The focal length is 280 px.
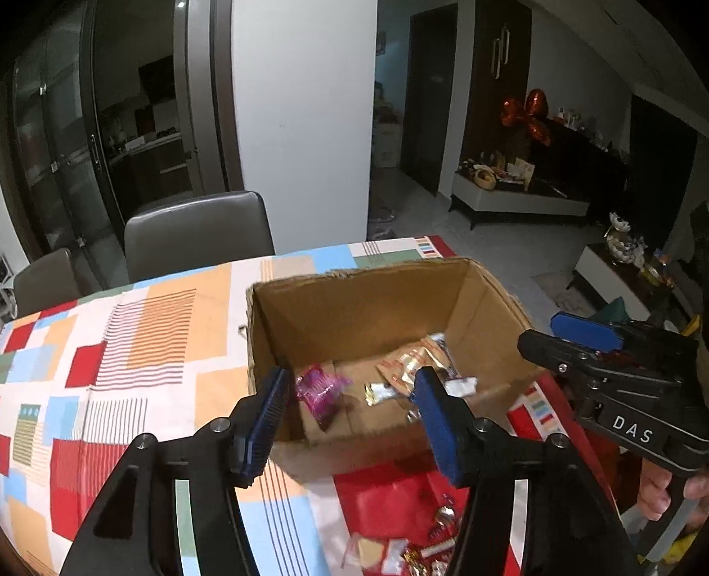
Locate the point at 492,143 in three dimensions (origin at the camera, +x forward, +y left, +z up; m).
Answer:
(2.041, -1.248, 1.330)

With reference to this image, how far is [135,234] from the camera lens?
1.603 ft

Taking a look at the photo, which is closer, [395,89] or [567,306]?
[567,306]

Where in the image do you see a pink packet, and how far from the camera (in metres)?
(321, 391), 0.261 metres

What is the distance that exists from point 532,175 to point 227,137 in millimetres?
2434

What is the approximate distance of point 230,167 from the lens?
1062 mm

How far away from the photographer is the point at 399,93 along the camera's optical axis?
2.833 m

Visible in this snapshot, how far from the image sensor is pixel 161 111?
2238mm

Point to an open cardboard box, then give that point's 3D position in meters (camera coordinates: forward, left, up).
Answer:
[355, 276], at (0.257, -0.001, 0.010)

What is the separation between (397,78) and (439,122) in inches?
45.55

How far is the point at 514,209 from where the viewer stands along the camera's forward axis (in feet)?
7.032

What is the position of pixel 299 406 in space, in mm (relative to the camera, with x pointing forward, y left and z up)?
(296, 64, -137)

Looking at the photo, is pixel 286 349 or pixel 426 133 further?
pixel 426 133

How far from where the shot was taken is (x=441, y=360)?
1.018ft

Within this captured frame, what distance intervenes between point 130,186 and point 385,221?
301.2 cm

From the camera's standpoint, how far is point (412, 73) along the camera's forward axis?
2.465 meters

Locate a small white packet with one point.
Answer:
[460,386]

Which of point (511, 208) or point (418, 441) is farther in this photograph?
point (511, 208)

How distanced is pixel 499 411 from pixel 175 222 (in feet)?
2.205

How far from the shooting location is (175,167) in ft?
8.013
